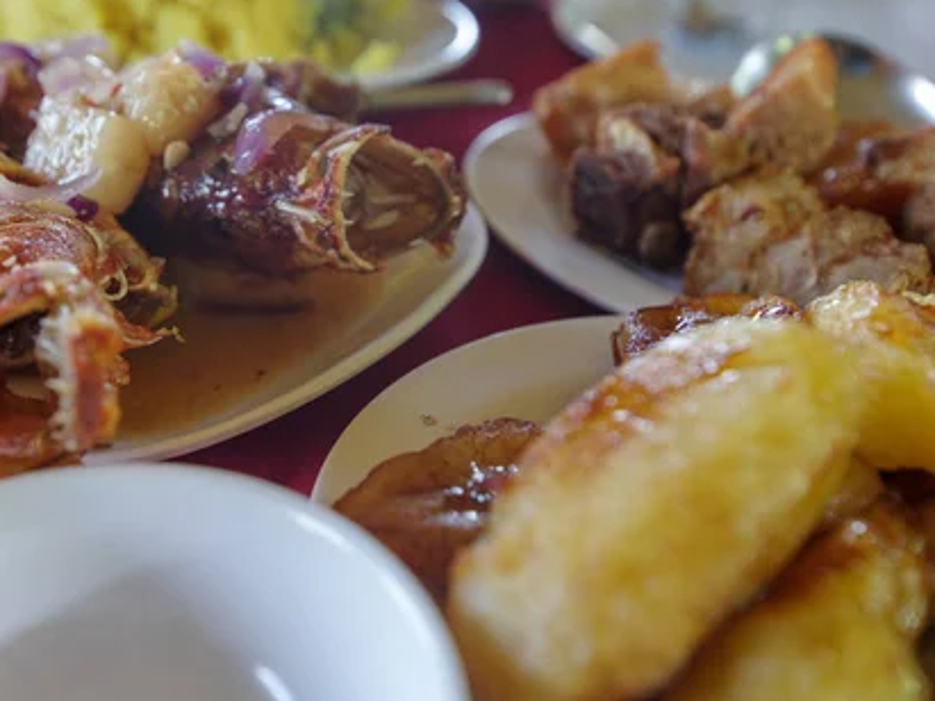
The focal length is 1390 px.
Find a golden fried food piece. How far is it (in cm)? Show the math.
Position in the image: (651, 520)
Endpoints: (478, 693), (829, 337)
Span in pixels = √((829 − 478)² + (693 − 337)²) = 500 px
Actual span ≈ 10.3 cm
Depth = focal length × actual span / span in pixels = 1390 × 10.3 / 500 = 28.6 cm
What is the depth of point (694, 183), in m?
0.44
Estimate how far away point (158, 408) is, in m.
0.37
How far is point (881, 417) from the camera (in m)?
0.31
